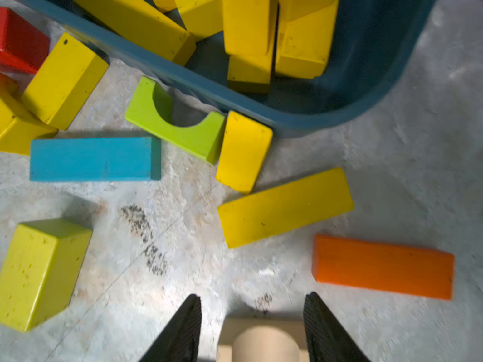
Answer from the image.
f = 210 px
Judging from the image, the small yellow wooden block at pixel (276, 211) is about eighty-nine millimetres long.
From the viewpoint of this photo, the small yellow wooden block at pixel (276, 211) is one hundred forty-five millimetres away.
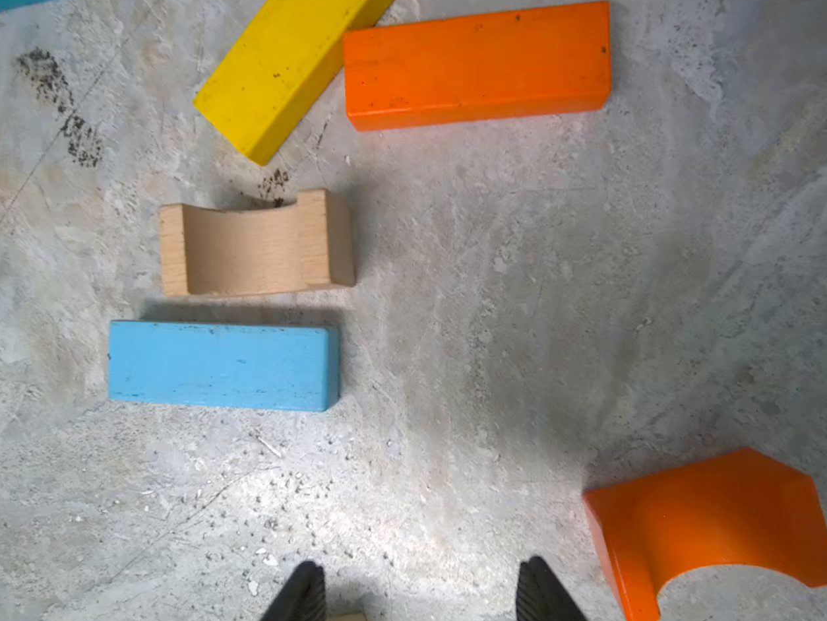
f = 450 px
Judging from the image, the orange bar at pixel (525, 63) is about eighty-nine millimetres long.
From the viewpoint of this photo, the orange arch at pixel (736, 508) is one hundred forty-one millimetres away.
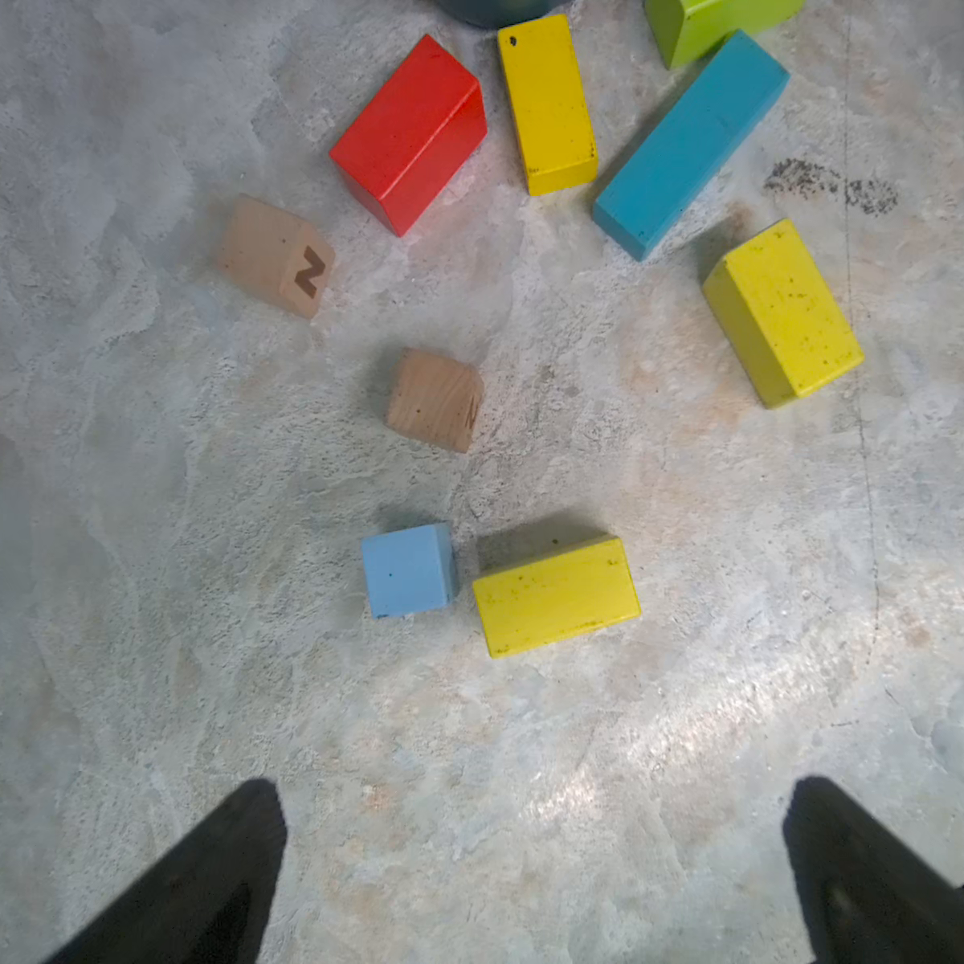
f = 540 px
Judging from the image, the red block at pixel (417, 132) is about sixty-one millimetres long.
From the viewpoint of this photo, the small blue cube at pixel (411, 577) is two hundred one millimetres away.
